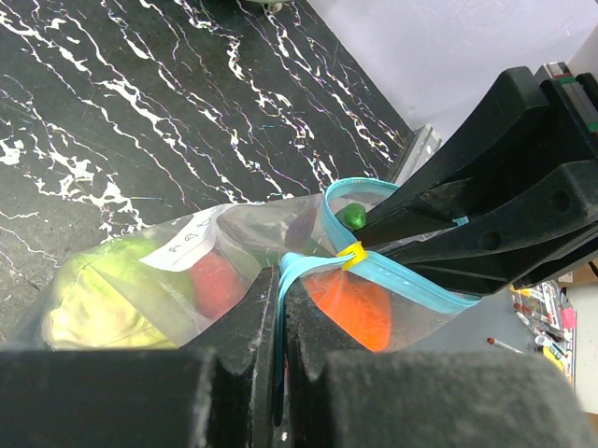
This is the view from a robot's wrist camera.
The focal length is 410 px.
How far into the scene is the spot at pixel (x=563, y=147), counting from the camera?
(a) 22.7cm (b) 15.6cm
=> (b) 15.6cm
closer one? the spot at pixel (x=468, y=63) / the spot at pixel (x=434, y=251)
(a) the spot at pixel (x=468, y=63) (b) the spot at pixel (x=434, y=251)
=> (b) the spot at pixel (x=434, y=251)
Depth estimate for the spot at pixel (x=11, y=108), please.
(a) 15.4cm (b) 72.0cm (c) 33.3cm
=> (c) 33.3cm
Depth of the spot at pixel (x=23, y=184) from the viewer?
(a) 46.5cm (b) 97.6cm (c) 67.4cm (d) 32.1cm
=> (d) 32.1cm
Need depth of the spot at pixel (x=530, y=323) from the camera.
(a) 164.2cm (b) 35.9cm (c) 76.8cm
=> (c) 76.8cm
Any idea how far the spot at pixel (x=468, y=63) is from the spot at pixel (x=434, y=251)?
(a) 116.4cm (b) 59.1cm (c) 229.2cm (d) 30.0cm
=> (b) 59.1cm
